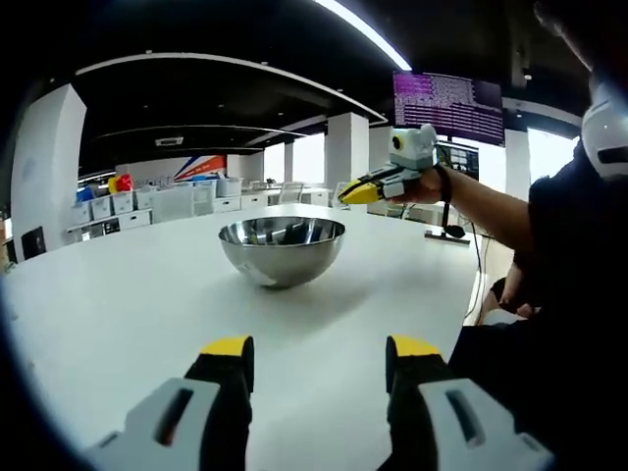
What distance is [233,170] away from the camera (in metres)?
6.267

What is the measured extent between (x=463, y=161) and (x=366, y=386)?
1105mm

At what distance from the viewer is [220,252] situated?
0.466 metres

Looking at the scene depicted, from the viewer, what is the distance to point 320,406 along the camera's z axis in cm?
12.6

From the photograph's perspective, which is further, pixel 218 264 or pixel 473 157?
pixel 473 157

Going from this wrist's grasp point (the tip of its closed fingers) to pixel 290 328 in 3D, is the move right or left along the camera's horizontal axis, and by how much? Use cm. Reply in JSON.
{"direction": "left", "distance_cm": 3.3}

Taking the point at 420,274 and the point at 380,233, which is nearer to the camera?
the point at 420,274

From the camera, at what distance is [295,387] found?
14.5 cm

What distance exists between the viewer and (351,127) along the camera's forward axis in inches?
159.26

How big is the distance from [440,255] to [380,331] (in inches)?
13.53

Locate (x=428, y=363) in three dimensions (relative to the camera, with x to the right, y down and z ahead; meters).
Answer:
(0.045, 0.053, 0.068)

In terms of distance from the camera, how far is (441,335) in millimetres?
199

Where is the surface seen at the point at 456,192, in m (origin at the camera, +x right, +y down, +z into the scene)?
(0.252, -0.087, 0.321)

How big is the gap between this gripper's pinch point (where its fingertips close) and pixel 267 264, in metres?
0.138

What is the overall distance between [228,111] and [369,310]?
4994mm

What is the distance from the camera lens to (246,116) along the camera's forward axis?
4156mm

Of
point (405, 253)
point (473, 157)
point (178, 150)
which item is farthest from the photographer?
point (178, 150)

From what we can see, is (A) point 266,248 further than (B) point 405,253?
No

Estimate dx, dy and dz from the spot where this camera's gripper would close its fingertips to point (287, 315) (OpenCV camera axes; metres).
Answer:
(-0.042, 0.047, 0.126)

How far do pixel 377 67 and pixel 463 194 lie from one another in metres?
3.356

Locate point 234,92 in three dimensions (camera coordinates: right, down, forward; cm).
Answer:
(-162.1, -271.3, 287.1)

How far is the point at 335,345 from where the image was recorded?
19.9 cm

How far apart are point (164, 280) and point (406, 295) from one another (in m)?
0.433

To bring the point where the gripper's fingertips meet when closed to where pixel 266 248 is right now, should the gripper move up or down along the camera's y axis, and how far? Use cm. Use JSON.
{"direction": "up", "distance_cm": 4.0}

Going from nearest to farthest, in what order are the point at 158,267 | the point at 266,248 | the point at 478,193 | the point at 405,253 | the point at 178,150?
the point at 266,248 < the point at 478,193 < the point at 158,267 < the point at 405,253 < the point at 178,150

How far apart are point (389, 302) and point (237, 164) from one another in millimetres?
7116

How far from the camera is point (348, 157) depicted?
4283 millimetres
